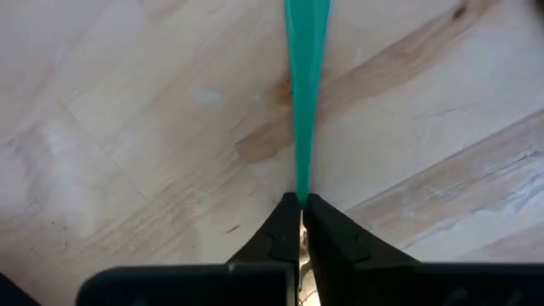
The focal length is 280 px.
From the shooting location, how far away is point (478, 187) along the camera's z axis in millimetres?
110

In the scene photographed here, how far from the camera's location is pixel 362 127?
0.334ft

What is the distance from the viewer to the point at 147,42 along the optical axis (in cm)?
9.2

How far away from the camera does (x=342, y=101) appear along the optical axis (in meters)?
0.099

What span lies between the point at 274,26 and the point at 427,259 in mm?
119

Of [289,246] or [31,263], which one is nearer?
[289,246]

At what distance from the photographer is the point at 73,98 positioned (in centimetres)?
10.0

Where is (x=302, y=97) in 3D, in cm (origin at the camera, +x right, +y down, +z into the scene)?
(1.0, -2.0, 9.6)

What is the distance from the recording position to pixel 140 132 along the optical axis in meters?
0.105

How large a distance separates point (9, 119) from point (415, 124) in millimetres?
153

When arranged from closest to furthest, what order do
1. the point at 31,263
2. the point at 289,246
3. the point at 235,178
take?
the point at 289,246
the point at 235,178
the point at 31,263

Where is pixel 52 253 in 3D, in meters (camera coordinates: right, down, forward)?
(-0.105, 0.047, 0.129)

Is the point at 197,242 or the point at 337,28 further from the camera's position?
the point at 197,242

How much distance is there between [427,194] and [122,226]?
132mm

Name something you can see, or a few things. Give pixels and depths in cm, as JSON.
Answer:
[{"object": "green utensil", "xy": [305, 93], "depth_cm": 9.6}]

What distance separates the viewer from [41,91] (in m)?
0.100

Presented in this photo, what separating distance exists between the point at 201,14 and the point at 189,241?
0.093 m

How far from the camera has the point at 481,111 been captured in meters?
0.099
